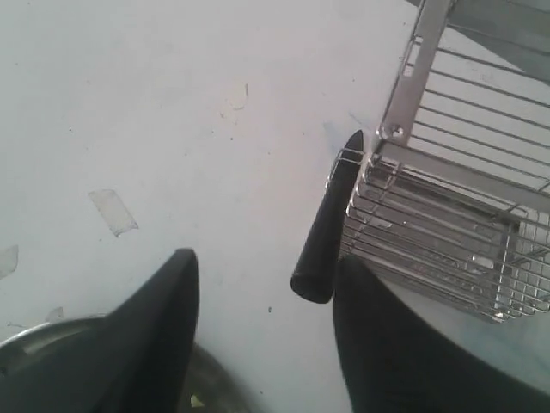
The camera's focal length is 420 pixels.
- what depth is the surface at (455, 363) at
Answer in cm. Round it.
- 7cm
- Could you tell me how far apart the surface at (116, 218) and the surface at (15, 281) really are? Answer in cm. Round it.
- 9cm
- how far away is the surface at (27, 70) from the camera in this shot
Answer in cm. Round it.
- 43cm
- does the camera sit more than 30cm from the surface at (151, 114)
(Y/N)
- Y
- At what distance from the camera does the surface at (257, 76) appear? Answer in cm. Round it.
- 43cm
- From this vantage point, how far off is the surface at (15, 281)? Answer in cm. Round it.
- 35cm
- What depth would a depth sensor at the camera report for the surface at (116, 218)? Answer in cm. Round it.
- 37cm
